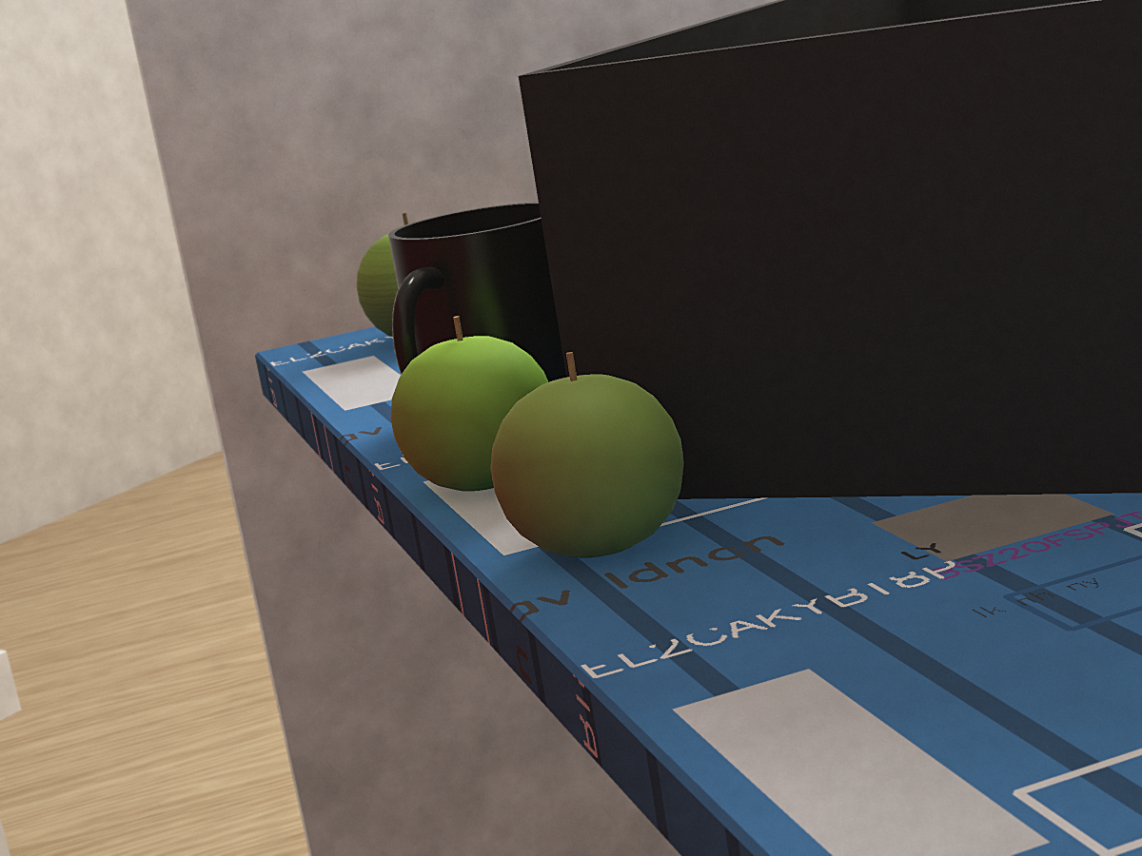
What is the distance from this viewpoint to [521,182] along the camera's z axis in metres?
1.38

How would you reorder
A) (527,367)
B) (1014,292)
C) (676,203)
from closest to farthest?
(1014,292), (676,203), (527,367)

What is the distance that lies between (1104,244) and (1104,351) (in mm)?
37

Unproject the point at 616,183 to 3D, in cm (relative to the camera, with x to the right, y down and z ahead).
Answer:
(1.7, -9.2, 65.5)

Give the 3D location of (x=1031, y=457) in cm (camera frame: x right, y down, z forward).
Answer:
(16.4, 1.1, 62.3)

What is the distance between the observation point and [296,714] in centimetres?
140.8

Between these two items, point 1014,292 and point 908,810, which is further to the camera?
point 1014,292

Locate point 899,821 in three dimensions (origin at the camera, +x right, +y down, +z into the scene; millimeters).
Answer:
(79, 94, 418)

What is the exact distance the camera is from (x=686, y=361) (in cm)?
66.6

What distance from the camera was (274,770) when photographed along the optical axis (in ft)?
7.70

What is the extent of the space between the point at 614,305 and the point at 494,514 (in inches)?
3.94

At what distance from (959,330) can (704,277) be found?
0.10m

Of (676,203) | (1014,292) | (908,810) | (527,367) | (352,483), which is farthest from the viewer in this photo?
(352,483)

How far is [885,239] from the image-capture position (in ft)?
2.03

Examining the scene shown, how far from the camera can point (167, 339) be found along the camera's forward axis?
13.007 ft

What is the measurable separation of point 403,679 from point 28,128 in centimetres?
256.7

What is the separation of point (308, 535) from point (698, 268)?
2.579 ft

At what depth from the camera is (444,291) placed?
2.637ft

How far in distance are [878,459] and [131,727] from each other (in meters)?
2.11

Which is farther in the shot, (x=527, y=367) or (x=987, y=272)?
(x=527, y=367)

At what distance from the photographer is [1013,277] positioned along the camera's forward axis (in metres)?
0.61

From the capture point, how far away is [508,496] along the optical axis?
617 millimetres
